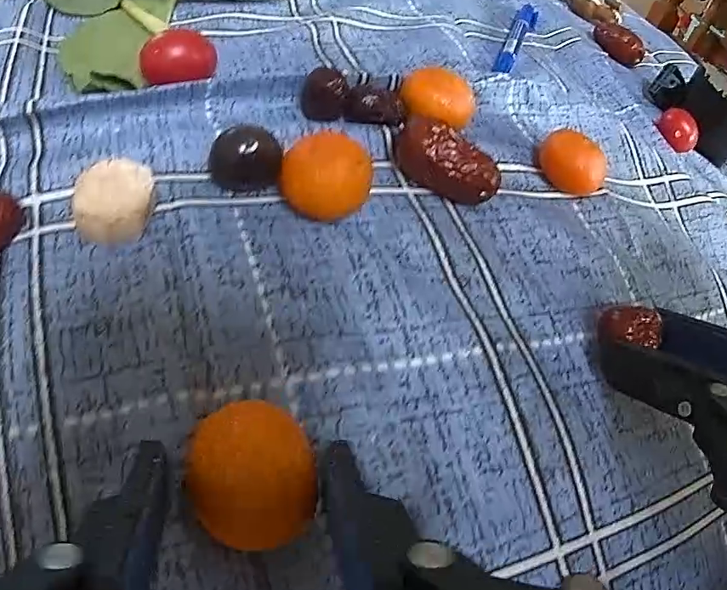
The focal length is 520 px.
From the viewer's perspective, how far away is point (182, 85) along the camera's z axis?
0.19m

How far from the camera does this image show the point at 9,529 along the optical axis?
104mm

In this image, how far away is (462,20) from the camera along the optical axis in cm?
31.4

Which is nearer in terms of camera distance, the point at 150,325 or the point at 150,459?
the point at 150,459

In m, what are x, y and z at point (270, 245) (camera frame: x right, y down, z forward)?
(-0.031, -0.017, 0.173)

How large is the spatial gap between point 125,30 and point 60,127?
0.09 m

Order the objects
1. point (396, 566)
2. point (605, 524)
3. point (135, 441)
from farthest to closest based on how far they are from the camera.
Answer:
point (605, 524) → point (135, 441) → point (396, 566)

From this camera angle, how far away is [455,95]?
0.721 ft

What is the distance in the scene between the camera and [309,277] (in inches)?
6.69

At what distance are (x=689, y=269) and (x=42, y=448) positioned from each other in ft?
0.94

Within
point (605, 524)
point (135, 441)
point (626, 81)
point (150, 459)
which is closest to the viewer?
point (150, 459)

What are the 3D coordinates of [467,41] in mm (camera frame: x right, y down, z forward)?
(71, -155, 293)

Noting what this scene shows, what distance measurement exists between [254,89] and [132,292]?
107 mm

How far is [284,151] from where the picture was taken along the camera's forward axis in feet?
0.59

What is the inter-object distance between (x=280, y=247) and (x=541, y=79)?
0.22m

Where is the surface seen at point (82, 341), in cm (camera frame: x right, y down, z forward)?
(-8.3, 1.4, 13.8)

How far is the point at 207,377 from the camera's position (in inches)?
5.61

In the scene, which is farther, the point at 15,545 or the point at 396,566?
the point at 15,545

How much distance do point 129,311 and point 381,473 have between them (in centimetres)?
8.9

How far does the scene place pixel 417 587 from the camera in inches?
2.81

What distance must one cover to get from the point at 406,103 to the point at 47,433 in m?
0.19

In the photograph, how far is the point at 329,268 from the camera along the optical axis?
0.17 m

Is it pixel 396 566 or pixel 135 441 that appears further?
pixel 135 441
